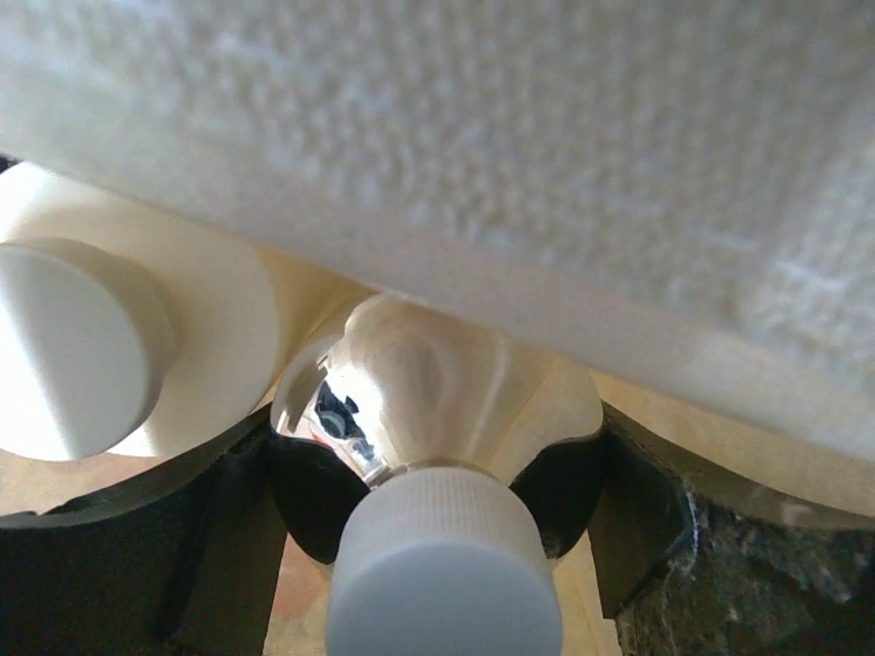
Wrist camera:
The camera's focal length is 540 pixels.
Find the depth of the faceted white-capped bottle seen at (427, 362). Use millimetres. Use a full sentence.

The estimated depth of the faceted white-capped bottle seen at (427, 362) from the camera is 98 mm.

Estimate the left/right move needed to align the gripper with the faceted white-capped bottle seen at (427, 362). Use millimetres. Use a full sentence.

The lateral move that lines the hand up with the faceted white-capped bottle seen at (427, 362) is 2 mm left.

